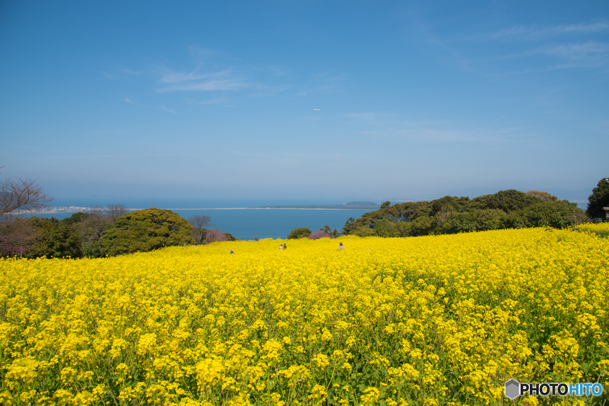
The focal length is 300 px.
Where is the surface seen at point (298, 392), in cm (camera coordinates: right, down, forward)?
(-7, 227, 362)

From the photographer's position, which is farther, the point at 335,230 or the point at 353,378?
the point at 335,230

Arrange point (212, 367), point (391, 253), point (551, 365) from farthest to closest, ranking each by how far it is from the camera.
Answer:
point (391, 253) > point (551, 365) > point (212, 367)

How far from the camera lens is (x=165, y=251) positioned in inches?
1056

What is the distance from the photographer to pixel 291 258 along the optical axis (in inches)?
518

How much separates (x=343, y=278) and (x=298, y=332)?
3.08 m

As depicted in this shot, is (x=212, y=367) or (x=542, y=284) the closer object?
(x=212, y=367)

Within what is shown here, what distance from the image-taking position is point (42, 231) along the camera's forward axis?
23219 mm

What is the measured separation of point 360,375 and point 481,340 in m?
1.84

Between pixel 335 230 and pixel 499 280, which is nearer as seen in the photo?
pixel 499 280

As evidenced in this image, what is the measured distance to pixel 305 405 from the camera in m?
3.57

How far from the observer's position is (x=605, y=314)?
17.4ft

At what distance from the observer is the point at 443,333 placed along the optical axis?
4.47 m

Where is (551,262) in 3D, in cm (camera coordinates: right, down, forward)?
(728, 175, 893)

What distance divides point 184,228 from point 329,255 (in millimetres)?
27317

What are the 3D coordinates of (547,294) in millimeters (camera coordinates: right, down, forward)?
(5408, 2039, 6742)

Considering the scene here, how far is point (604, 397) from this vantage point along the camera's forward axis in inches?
151

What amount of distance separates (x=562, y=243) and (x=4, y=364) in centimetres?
1883

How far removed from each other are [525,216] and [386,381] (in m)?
32.0

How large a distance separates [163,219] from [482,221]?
114ft

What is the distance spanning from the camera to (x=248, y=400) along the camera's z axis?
3.46 metres

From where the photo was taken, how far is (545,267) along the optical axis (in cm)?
830

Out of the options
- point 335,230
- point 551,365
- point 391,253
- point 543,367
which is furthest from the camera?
point 335,230
